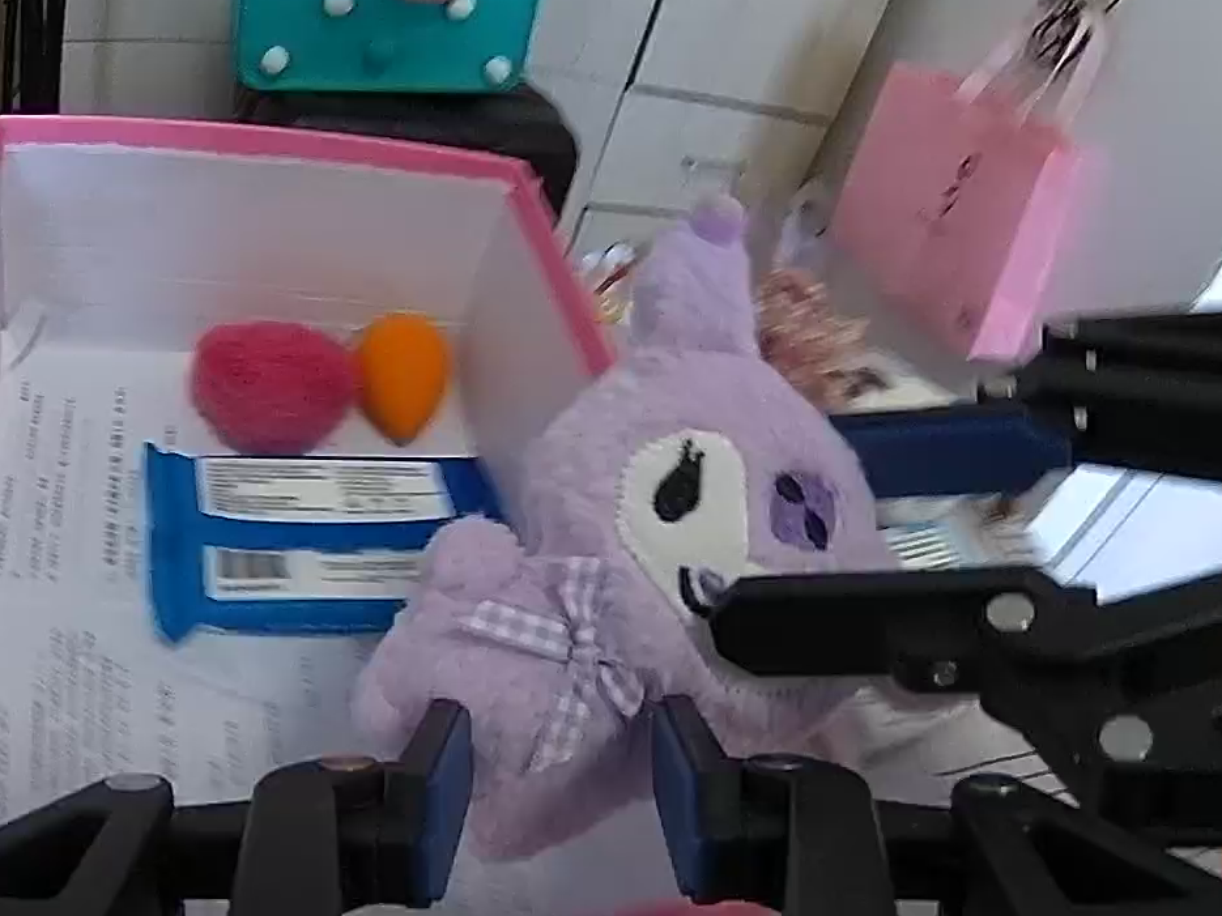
<question>From the camera's spot, on which side of the blue packet at <250, 542> should I tell someone to look for the purple plush, left or right?
A: right
B: left</question>
<answer>A</answer>
<question>Which way, right or left, would the blue packet at <250, 542> travel in the picture if someone kicked it straight at the purple plush?
A: right
B: left</question>
<answer>A</answer>
<question>Taking the top-left corner as the origin, which would have the maximum y pixel coordinate, the red fuzzy ball or the blue packet at <250, 542>?
A: the blue packet
B: the red fuzzy ball</question>
<answer>A</answer>
<question>For a loop over y counting up from 0 in top-left-origin pixel coordinates, which is reached first, the blue packet at <250, 542> or the red fuzzy ball?
A: the red fuzzy ball
B: the blue packet</question>
<answer>A</answer>
